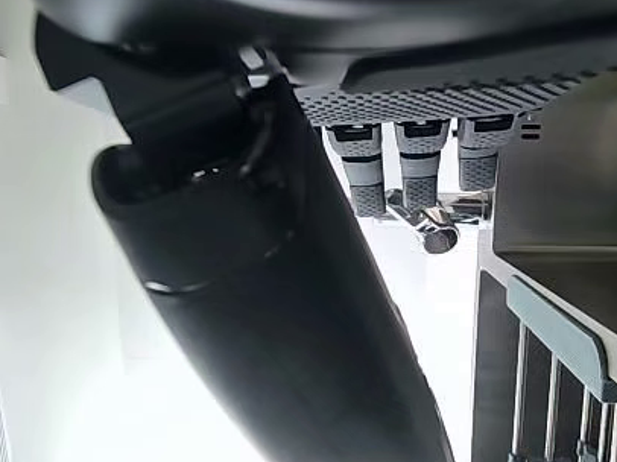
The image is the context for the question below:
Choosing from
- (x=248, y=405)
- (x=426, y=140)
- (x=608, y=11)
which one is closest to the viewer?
(x=608, y=11)

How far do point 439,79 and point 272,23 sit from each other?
25 mm

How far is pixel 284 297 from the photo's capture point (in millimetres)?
65

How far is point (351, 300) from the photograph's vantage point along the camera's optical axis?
68mm

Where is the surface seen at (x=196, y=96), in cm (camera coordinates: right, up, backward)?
(-1.3, 1.6, -5.7)

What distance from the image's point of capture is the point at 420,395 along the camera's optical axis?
82 millimetres

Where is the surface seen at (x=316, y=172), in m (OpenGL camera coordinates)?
(0.001, 0.008, -0.064)

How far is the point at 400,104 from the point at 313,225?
41 millimetres

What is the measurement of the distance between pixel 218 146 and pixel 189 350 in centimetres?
3.2

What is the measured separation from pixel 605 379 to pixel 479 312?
308 mm

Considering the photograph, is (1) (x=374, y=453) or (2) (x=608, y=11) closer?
(2) (x=608, y=11)

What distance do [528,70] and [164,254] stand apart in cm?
5.4

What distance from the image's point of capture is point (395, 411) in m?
0.078

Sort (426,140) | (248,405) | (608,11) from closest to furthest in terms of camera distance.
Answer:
(608,11) → (248,405) → (426,140)

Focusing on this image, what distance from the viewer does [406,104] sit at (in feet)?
0.297

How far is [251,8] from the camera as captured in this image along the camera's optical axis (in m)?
0.049

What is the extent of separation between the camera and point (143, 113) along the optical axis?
58 millimetres

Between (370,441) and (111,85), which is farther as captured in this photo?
(370,441)

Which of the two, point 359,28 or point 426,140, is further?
point 426,140

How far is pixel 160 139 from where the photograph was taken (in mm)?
59

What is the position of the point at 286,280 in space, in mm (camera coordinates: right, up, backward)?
(-3, -7, -64)

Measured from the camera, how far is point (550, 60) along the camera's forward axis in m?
0.057
